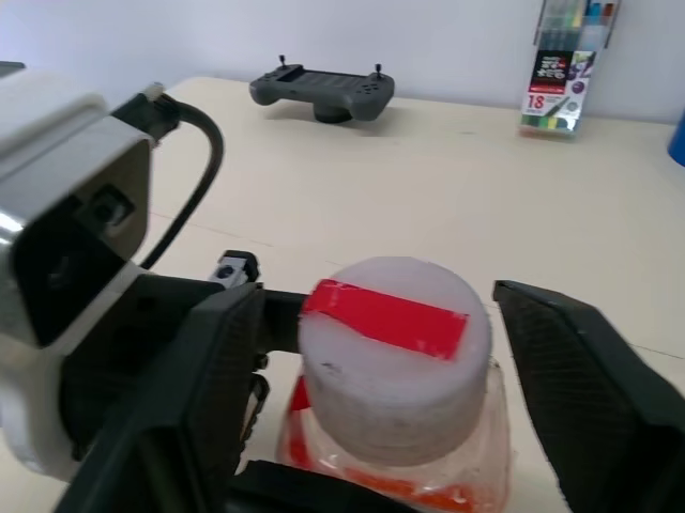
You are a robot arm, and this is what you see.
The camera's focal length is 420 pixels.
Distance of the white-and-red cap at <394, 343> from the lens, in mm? 90 mm or so.
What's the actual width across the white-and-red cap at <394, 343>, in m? My estimate is 0.039 m.
